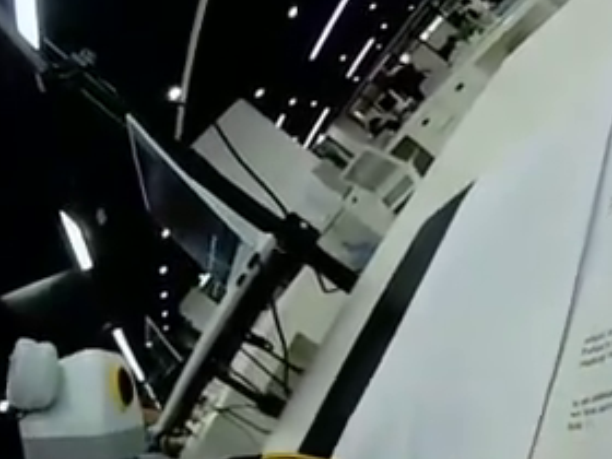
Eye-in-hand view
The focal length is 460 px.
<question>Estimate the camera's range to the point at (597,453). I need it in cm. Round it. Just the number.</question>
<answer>8</answer>
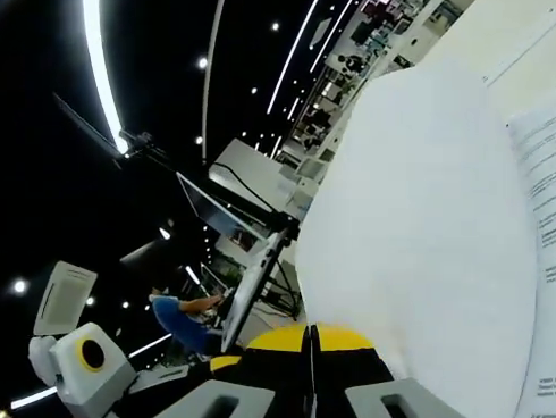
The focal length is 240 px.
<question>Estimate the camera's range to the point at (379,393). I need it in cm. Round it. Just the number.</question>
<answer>5</answer>
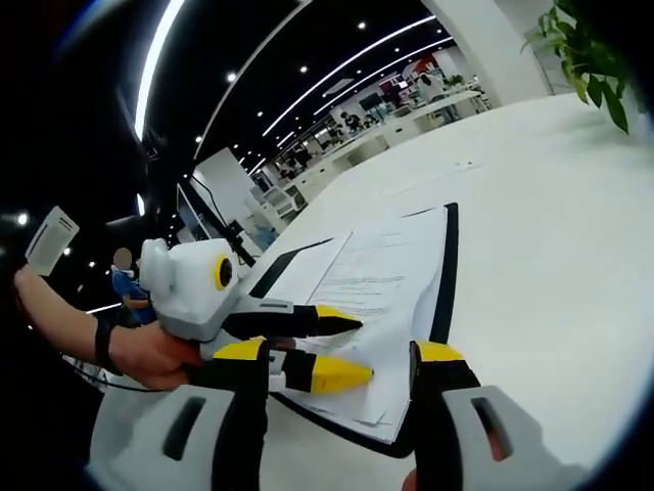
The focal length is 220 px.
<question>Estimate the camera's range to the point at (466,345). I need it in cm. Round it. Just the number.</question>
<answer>13</answer>
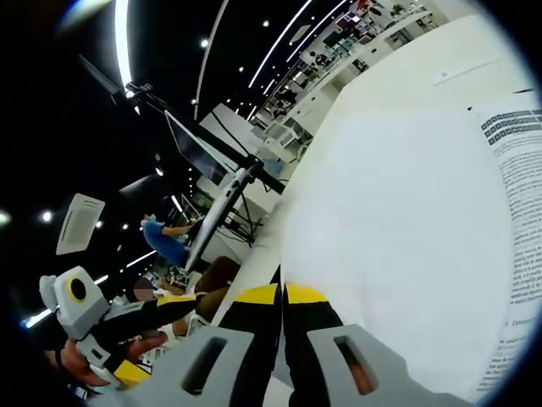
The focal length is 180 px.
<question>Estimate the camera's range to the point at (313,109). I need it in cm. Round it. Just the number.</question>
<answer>223</answer>
